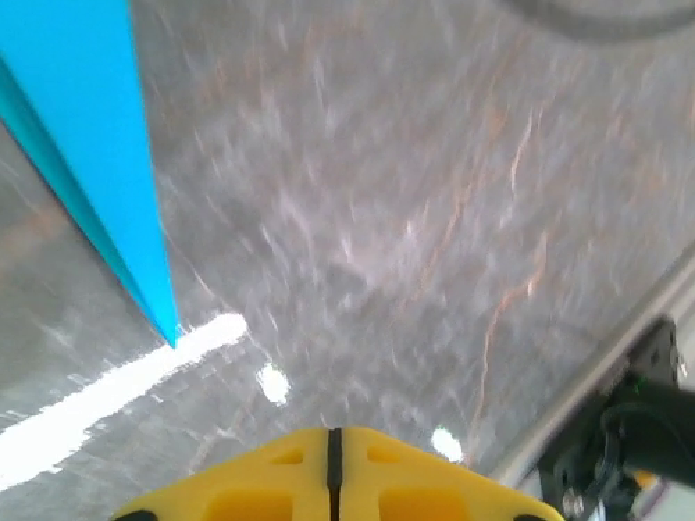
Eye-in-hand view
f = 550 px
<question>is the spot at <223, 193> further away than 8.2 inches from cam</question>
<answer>no</answer>
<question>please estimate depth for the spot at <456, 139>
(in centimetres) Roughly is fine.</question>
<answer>Estimated at 24 centimetres.</answer>
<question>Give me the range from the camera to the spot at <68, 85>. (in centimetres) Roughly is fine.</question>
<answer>About 13 centimetres.</answer>
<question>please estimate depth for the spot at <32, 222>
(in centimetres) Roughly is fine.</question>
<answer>It's about 13 centimetres away.</answer>
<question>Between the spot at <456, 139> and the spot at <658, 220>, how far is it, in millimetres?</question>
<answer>Just about 259 millimetres.</answer>
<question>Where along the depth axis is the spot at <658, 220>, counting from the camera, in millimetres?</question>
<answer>Its depth is about 420 millimetres.</answer>
